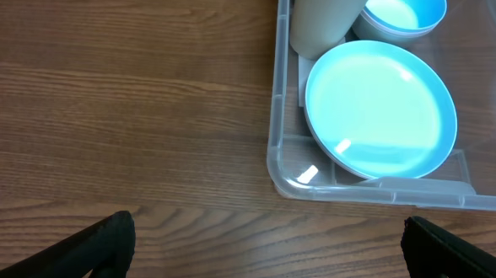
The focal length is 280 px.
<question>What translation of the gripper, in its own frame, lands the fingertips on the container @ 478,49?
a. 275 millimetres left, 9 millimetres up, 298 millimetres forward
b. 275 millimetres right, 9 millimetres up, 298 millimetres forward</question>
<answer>b</answer>
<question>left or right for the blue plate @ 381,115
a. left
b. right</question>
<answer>b</answer>
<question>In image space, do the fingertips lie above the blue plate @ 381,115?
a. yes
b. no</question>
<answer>b</answer>
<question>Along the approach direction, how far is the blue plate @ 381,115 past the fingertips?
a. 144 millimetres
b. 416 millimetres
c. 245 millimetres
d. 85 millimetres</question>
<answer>c</answer>
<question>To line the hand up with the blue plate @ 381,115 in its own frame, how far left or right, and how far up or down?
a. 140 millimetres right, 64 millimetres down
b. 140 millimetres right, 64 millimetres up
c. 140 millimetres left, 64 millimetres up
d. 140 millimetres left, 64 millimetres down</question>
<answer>a</answer>
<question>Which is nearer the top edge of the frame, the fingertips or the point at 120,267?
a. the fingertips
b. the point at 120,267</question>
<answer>a</answer>
